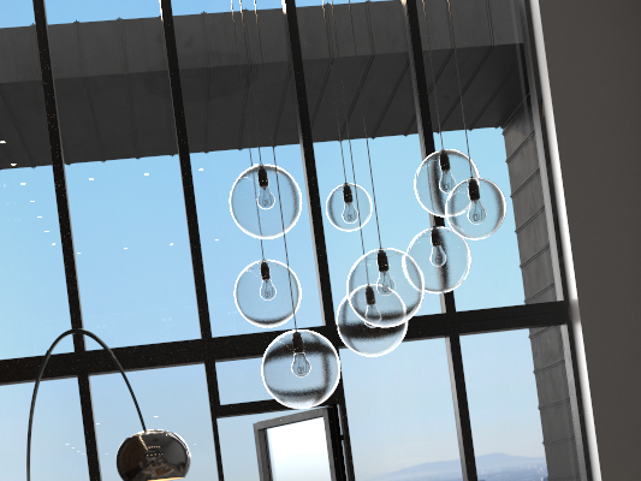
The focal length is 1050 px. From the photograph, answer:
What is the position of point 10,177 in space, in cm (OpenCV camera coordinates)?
(-211, -42, 740)

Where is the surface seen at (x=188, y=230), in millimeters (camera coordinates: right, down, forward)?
(-906, -62, 7385)

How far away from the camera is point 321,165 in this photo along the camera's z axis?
7702mm

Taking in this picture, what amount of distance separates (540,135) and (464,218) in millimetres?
4750

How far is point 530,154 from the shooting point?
792 centimetres

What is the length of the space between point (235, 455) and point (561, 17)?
1766 centimetres

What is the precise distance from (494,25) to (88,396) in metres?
3.94

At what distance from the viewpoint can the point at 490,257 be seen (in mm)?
7685

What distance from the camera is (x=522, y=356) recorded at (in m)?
7.53

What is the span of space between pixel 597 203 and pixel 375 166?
1564 millimetres

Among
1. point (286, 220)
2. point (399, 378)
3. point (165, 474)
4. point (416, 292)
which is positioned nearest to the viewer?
point (416, 292)

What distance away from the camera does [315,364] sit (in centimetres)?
309

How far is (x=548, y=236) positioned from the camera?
7782 millimetres

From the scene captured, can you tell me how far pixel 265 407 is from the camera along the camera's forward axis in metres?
7.11

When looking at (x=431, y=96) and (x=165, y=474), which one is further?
(x=431, y=96)

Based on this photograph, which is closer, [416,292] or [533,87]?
[416,292]

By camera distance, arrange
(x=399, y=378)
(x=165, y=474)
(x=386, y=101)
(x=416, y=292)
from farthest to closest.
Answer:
(x=386, y=101) → (x=399, y=378) → (x=165, y=474) → (x=416, y=292)

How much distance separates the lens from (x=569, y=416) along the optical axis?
746cm

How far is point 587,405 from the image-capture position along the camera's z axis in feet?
23.9

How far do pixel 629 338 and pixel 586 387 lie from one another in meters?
0.45

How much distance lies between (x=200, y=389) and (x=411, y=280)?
4240 millimetres

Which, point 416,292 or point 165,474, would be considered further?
point 165,474

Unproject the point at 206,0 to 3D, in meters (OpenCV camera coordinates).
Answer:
(-0.80, -1.63, 7.90)
